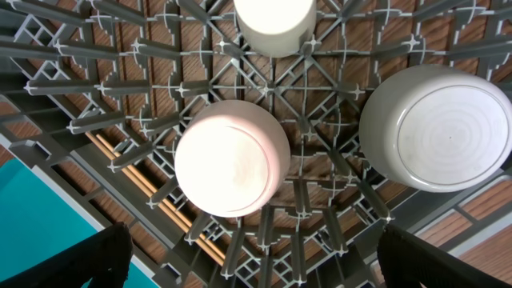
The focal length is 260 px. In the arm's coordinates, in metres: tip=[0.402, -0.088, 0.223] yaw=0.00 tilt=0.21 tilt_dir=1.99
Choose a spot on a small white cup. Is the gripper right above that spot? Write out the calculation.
Small white cup: at (276, 21)
Going straight down, the gripper lands at: (268, 146)
Offset right in the image ≈ 0.005 m
Offset up in the image ≈ 0.097 m
Image right, in the arm's axes = (cos(yaw), sin(yaw)) = (cos(0.00), sin(0.00)) = (1.000, 0.000)
Image up, in the arm's axes = (-sin(yaw), cos(yaw)) = (0.000, 1.000)
Move = offset right × image right + offset up × image up = 0.005 × (1.000, 0.000) + 0.097 × (0.000, 1.000) = (0.005, 0.097) m
Goal = tip + move = (0.402, -0.088) + (0.005, 0.097) = (0.407, 0.009) m
Length of the move = √(0.005² + 0.097²) = 0.097 m
Lined up (within 0.02 m)? 0.097 ≥ 0.02, so no
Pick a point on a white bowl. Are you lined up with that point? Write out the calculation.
White bowl: at (436, 122)
Going straight down, the gripper lands at: (268, 146)
Offset right in the image ≈ 0.134 m
Offset up in the image ≈ 0.024 m
Image right, in the arm's axes = (cos(yaw), sin(yaw)) = (cos(0.00), sin(0.00)) = (1.000, 0.000)
Image up, in the arm's axes = (-sin(yaw), cos(yaw)) = (0.000, 1.000)
Move = offset right × image right + offset up × image up = 0.134 × (1.000, 0.000) + 0.024 × (0.000, 1.000) = (0.134, 0.024) m
Goal = tip + move = (0.402, -0.088) + (0.134, 0.024) = (0.536, -0.064) m
Length of the move = √(0.134² + 0.024²) = 0.136 m
Lined up (within 0.02 m)? 0.136 ≥ 0.02, so no
